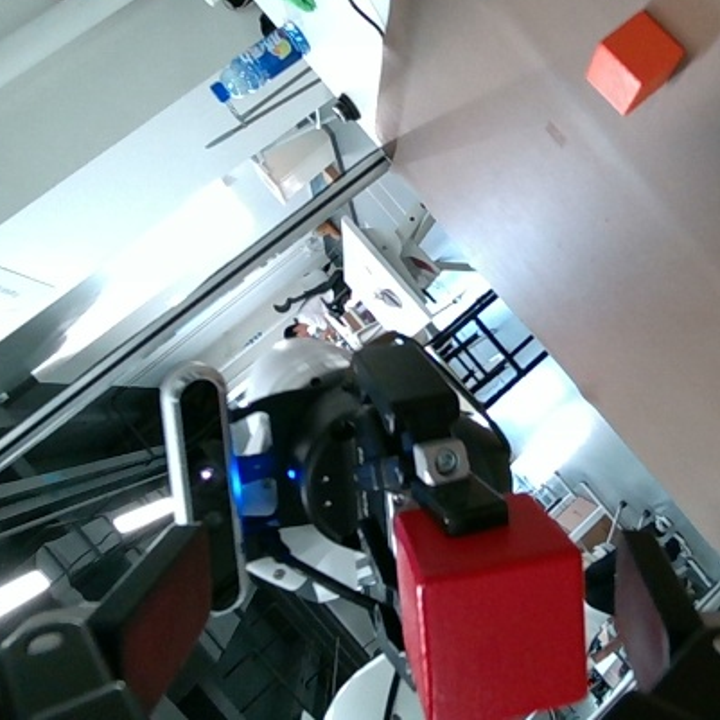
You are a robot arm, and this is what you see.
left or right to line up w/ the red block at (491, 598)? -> Right.
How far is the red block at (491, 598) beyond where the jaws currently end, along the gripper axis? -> 9 mm.
